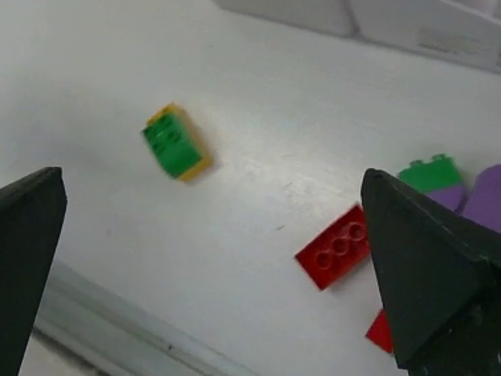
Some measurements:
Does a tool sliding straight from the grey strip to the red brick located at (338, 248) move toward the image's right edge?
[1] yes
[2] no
1
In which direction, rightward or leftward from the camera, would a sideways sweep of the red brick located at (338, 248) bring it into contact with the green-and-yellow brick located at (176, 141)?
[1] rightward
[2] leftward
2
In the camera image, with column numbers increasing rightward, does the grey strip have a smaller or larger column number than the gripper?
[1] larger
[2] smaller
2
